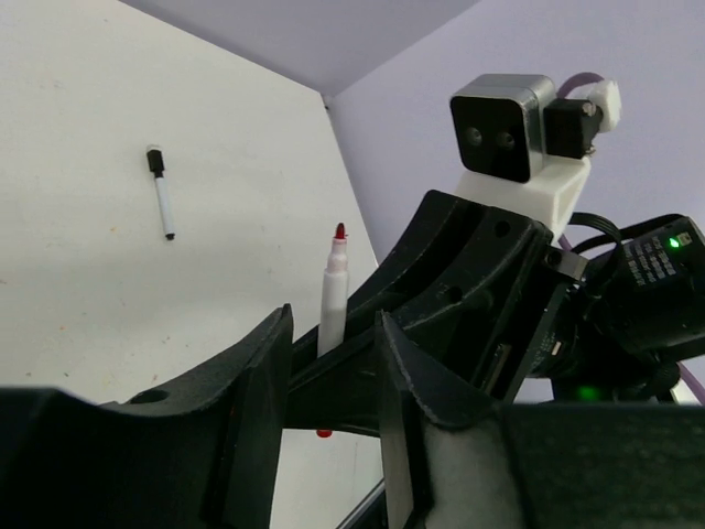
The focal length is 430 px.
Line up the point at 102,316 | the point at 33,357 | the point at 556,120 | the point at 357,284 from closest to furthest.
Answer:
the point at 556,120 < the point at 33,357 < the point at 102,316 < the point at 357,284

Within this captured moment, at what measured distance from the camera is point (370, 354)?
16.0cm

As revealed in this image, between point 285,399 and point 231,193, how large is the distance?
48.3cm

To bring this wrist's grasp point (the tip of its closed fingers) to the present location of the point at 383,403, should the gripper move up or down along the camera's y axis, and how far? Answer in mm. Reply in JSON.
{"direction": "down", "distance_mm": 18}

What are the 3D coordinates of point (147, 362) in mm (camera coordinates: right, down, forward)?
(-195, 91, 411)

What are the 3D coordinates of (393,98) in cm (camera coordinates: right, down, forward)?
(8.7, -34.2, 87.3)

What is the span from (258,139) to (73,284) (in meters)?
0.372

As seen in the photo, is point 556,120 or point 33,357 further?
point 33,357

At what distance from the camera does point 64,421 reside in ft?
0.124

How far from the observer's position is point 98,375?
371 mm

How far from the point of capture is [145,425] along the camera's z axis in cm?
4.6

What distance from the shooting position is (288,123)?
2.448ft

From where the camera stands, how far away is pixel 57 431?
0.122ft

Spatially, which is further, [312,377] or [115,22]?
[115,22]

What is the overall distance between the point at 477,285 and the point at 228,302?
404 millimetres

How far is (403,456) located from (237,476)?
0.033 m

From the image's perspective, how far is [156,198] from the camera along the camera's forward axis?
478 mm

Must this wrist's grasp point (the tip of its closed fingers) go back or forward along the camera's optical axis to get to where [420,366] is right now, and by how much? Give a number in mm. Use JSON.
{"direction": "back", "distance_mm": 55}

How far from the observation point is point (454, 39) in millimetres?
801

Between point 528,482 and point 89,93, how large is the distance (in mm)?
545

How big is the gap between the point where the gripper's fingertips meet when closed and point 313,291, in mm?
511

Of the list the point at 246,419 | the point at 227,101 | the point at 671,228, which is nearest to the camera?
the point at 246,419

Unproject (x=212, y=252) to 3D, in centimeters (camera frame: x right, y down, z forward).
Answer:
(-16.7, -1.7, 51.9)

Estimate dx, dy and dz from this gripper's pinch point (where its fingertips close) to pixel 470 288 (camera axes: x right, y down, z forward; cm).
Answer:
(5.2, -1.0, 1.5)

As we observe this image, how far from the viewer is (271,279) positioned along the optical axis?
0.591m

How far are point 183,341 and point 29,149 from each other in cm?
22.6

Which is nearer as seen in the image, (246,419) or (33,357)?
(246,419)
